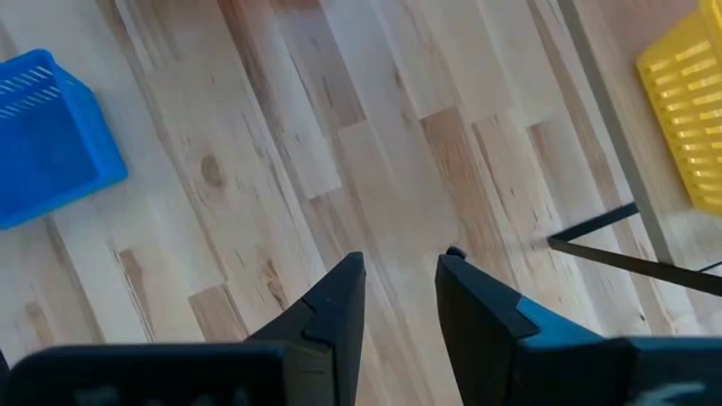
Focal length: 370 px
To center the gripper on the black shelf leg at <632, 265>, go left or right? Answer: right
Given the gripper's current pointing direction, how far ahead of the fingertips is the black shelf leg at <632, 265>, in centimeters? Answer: 10.7
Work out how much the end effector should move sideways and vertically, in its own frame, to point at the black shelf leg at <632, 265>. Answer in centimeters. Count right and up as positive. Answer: [15.7, -6.2]
